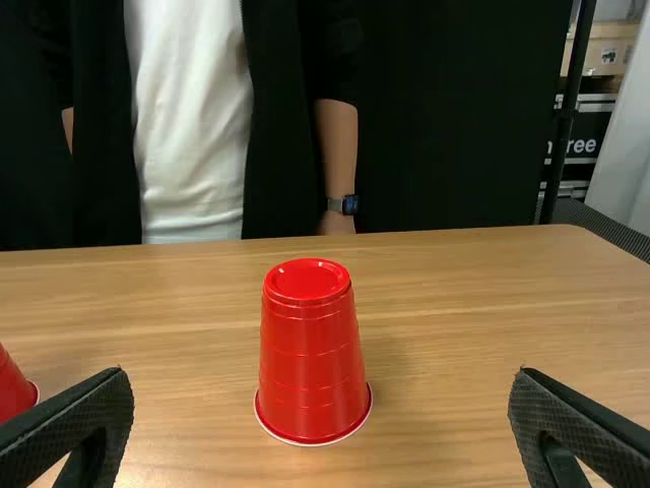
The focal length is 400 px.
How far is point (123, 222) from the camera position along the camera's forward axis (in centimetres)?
65.3

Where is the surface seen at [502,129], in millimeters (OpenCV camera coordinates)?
(358, -227, 764)

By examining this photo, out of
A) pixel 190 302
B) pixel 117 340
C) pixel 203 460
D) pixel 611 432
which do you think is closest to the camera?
pixel 611 432

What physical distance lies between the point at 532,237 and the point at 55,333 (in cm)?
65.4

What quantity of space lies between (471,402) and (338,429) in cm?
11.4

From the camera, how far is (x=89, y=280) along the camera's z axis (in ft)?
1.742

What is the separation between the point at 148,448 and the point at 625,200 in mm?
2364

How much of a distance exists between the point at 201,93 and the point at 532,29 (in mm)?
591

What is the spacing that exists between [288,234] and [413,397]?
417mm

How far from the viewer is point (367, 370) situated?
1.168 feet

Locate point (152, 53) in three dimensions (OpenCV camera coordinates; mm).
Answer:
(-238, -276, 561)

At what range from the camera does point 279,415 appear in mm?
287

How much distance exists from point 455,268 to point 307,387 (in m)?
0.322

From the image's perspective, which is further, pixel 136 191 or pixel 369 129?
pixel 369 129

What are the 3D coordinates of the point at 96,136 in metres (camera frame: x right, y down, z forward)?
(-0.339, -0.167, 0.598)

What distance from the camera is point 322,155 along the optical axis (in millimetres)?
673

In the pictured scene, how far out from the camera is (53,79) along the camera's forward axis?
1.983 ft

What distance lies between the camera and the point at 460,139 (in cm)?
76.8

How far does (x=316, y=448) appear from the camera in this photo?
0.933 feet

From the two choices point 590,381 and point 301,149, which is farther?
point 301,149

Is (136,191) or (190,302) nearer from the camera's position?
(190,302)

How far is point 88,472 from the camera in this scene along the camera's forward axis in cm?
8.1

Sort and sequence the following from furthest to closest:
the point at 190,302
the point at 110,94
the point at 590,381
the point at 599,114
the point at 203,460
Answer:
1. the point at 599,114
2. the point at 110,94
3. the point at 190,302
4. the point at 590,381
5. the point at 203,460
